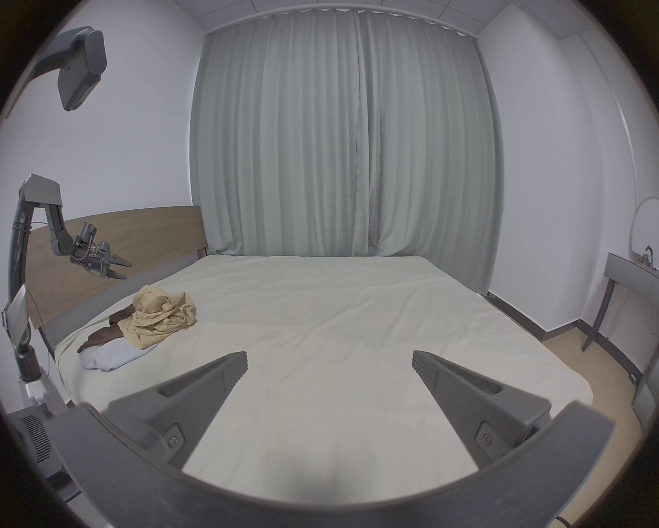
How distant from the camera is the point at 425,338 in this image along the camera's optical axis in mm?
491

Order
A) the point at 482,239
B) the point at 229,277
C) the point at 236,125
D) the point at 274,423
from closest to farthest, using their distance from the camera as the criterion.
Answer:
1. the point at 274,423
2. the point at 229,277
3. the point at 236,125
4. the point at 482,239

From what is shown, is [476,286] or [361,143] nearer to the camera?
[361,143]

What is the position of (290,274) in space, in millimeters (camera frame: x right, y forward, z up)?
(-233, 1065, -63)

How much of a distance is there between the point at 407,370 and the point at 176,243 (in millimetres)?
1627

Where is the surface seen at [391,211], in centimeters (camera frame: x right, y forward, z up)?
(49.5, 133.8, 41.7)

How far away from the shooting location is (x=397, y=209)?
132.6cm

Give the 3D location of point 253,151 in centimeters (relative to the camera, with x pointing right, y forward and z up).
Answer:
(-63.3, 126.5, 94.2)

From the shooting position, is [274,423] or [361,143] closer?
[274,423]

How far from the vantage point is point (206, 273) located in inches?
40.87

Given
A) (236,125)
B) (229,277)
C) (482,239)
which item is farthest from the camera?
(482,239)

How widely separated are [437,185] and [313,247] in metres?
1.152

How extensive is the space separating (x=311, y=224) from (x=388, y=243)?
0.646 m

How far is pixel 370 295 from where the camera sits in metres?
0.787

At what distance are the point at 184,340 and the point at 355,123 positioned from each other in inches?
65.53

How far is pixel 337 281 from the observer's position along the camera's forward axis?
0.957 m

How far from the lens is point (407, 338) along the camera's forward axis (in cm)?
50.2

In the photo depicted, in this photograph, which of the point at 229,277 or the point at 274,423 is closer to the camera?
the point at 274,423

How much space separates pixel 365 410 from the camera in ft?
0.968

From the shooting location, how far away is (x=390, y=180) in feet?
4.138

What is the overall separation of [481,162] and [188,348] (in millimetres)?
2196

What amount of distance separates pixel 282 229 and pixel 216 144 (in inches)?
38.32

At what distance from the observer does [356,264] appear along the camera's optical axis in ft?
4.065
